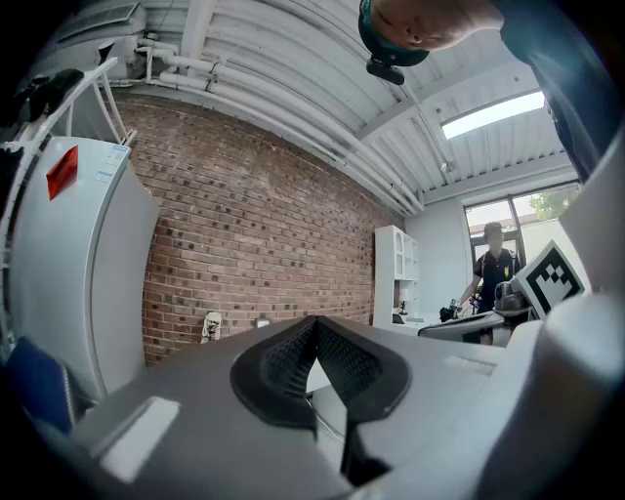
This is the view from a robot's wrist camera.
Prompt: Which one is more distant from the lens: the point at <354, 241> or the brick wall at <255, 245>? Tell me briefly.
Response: Looks like the point at <354, 241>.

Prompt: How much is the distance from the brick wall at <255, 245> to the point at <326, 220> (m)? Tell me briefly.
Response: roughly 0.73 meters

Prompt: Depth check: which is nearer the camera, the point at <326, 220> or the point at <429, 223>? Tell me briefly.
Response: The point at <326, 220>, I think.

